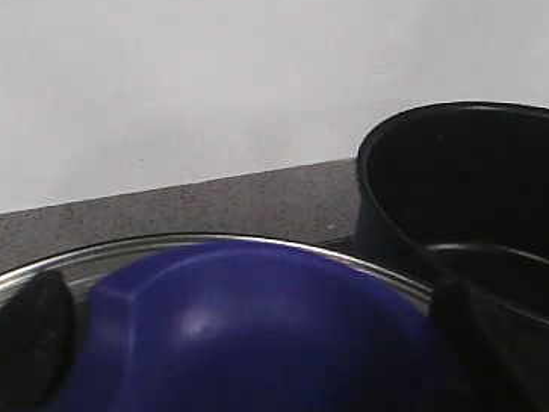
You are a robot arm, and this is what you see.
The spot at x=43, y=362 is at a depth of 0.090 meters.
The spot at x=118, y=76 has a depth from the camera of 0.475 meters.
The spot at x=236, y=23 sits 0.492 meters from the camera.
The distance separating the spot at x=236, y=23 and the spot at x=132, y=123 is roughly 0.098 meters.
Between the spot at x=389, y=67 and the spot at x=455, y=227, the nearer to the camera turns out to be the spot at x=455, y=227.
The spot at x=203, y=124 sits 0.527 meters from the camera.
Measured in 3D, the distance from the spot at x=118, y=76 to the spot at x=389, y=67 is 0.216 meters.
